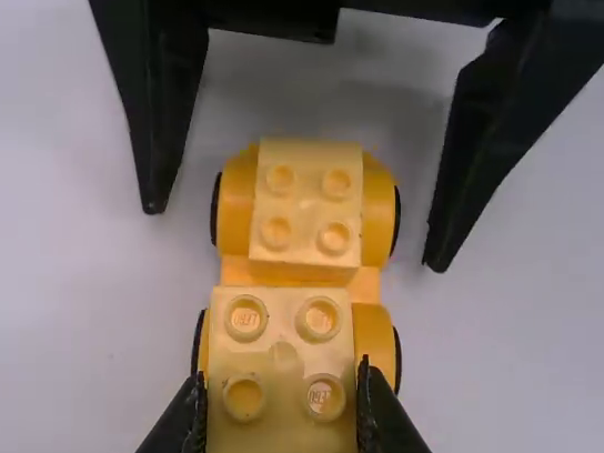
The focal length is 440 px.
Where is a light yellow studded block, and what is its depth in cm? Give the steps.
Pixel: (306, 222)
Edge pixels: (254, 199), (361, 206)
Size in pixels = √((361 − 254)² + (206 − 199)²) = 107 px
Real size ≈ 3.1 cm
Distance = focal length × real size ÷ size in pixels = 440 × 3.1 ÷ 107 = 12.7 cm
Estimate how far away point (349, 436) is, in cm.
8.8
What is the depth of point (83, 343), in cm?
15.6
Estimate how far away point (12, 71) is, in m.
0.192
